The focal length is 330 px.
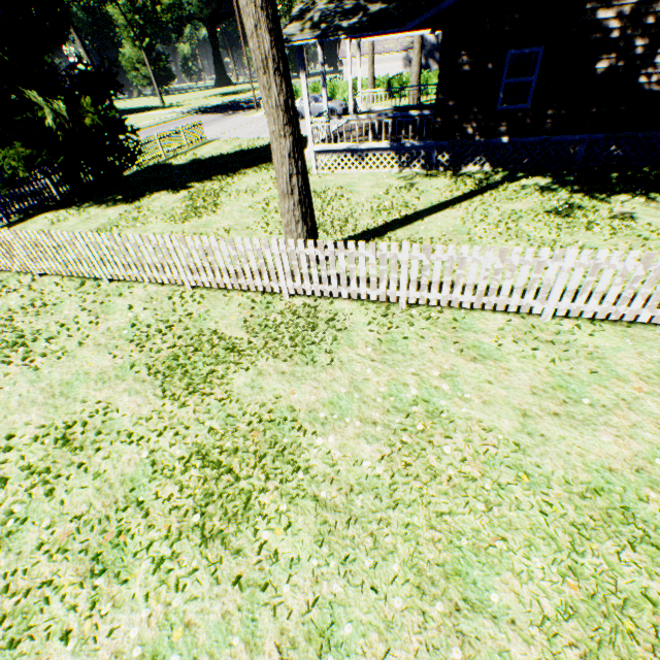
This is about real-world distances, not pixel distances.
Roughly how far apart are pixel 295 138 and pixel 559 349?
6.13 meters

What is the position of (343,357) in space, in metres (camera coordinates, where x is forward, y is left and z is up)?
(5.68, -0.24, -0.47)

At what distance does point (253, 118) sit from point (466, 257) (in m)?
33.4

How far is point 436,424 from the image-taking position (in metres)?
4.52

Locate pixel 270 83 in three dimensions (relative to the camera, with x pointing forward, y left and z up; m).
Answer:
(5.91, 1.06, 4.43)

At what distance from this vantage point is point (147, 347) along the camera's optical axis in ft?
21.0

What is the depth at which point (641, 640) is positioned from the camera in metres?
2.77

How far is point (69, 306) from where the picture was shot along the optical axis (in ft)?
25.8

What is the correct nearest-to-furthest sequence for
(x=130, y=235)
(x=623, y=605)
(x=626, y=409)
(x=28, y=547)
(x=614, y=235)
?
(x=623, y=605)
(x=28, y=547)
(x=626, y=409)
(x=130, y=235)
(x=614, y=235)

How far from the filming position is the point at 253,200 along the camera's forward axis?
41.5 feet

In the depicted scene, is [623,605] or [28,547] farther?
[28,547]

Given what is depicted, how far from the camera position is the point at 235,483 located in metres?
4.14

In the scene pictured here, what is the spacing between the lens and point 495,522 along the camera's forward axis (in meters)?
3.54

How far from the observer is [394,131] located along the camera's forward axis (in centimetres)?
1525

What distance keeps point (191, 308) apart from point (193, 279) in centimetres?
77

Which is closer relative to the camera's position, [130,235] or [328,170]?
[130,235]

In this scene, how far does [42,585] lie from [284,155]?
7.29 m

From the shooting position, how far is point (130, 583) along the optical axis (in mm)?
3438

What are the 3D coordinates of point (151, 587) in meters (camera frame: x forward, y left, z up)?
(3.39, 1.84, -2.65)

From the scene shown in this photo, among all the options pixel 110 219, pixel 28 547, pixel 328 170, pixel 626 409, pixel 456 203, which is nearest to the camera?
pixel 28 547

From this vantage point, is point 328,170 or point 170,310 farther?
point 328,170

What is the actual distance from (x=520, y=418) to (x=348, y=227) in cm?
717

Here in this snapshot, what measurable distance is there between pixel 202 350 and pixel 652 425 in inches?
269
